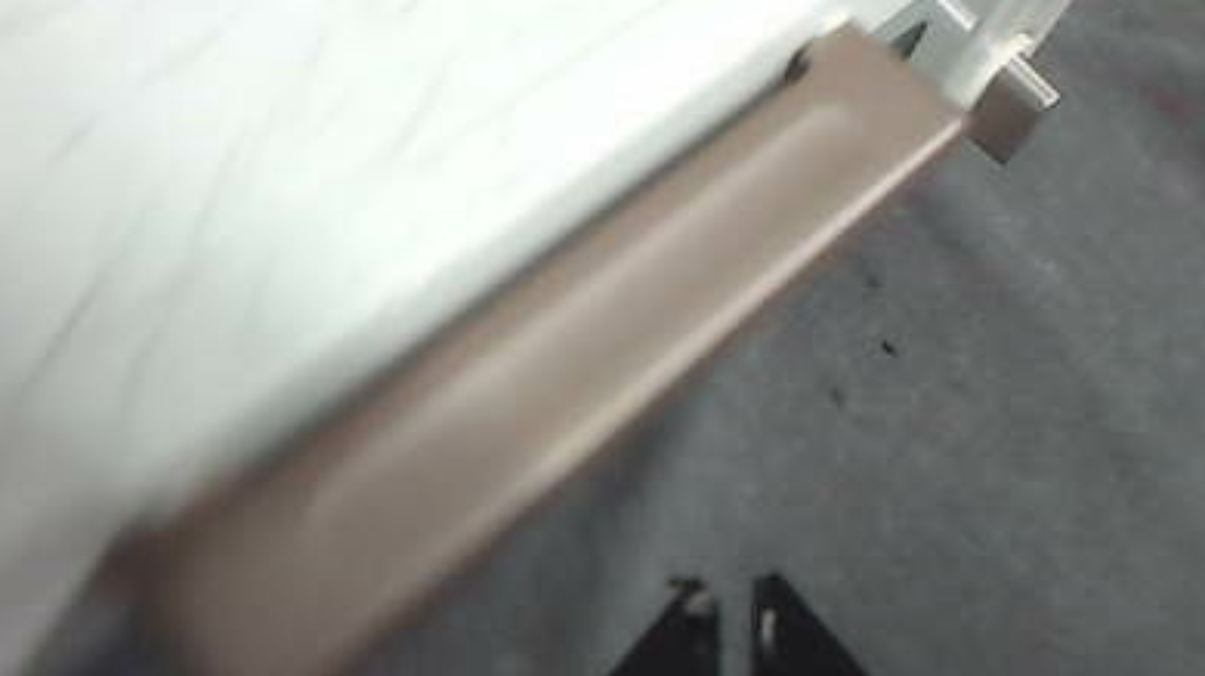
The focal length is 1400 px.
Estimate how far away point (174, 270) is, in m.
0.168
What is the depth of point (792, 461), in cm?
40.8
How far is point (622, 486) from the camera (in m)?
0.392
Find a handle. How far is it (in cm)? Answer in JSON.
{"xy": [270, 584], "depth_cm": 16.6}
